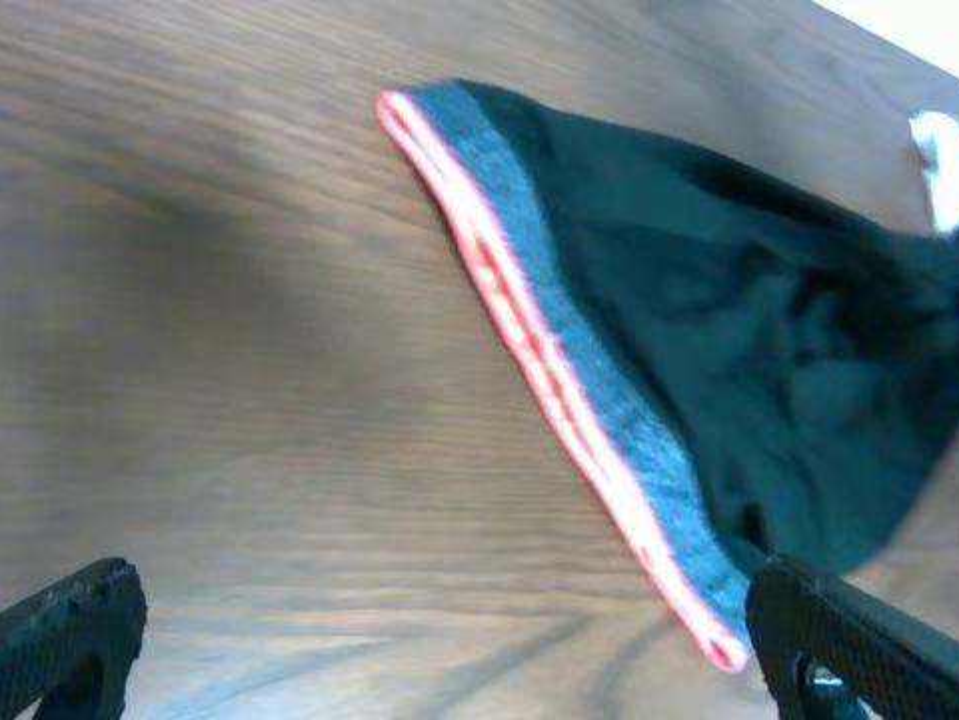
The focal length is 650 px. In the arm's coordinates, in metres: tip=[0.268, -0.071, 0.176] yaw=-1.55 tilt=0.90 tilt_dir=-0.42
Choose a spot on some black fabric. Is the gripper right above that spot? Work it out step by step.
Black fabric: pixel (814, 331)
Where the gripper would land: (218, 584)
Gap right in the image ≈ 0.382 m
Gap up in the image ≈ 0.172 m
Image right, in the arm's axes = (cos(yaw), sin(yaw)) = (cos(-1.55), sin(-1.55)) = (0.021, -1.000)
Image up, in the arm's axes = (-sin(yaw), cos(yaw)) = (1.000, 0.021)
Move = gap right × image right + gap up × image up = 0.382 × (0.021, -1.000) + 0.172 × (1.000, 0.021) = (0.180, -0.378) m
Goal = tip + move = (0.268, -0.071) + (0.180, -0.378) = (0.448, -0.449) m
Length of the move = √(0.180² + (-0.378)²) = 0.419 m
Lined up (within 0.02 m)? 0.419 ≥ 0.02, so no
